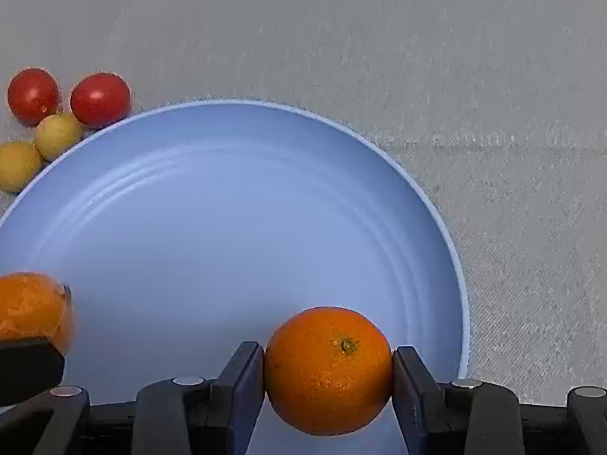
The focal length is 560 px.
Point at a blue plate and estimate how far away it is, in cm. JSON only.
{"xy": [190, 226], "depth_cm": 24.4}
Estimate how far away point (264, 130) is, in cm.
25.3
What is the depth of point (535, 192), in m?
0.257
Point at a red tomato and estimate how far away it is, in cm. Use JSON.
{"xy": [99, 101], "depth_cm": 26.9}
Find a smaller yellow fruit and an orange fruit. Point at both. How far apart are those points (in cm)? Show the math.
Smaller yellow fruit: pixel (57, 131), depth ≈ 26.1 cm
Orange fruit: pixel (327, 364), depth ≈ 13.9 cm
Offset across the image ≈ 16.1 cm
Depth offset = 26.1 - 13.9 = 12.2 cm
Total distance = sqrt(offset across the image^2 + depth offset^2) = sqrt(16.1^2 + 12.2^2) = 20.2 cm
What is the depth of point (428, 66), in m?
0.297
